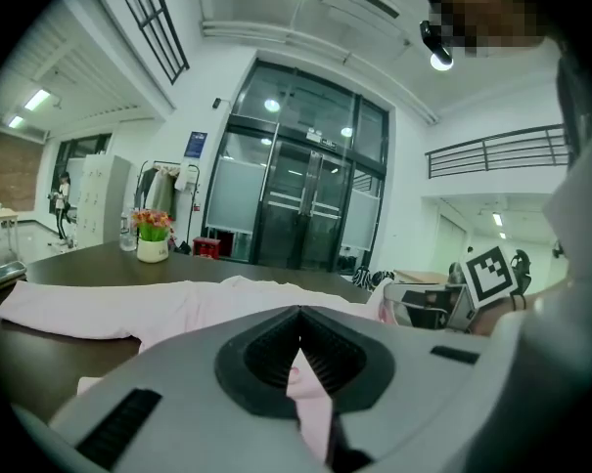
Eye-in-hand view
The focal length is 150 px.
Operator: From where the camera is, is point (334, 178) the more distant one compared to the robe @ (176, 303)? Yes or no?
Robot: yes
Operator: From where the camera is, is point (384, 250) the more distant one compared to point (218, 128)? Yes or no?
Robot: yes
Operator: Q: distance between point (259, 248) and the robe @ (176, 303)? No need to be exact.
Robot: 2.4 m
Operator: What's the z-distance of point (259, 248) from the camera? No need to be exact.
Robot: 2.6 m
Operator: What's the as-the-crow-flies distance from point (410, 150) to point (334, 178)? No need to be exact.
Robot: 2.3 m
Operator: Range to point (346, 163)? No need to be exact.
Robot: 2.8 m
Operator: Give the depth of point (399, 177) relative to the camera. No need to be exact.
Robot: 2.8 m
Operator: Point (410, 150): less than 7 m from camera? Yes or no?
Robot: yes
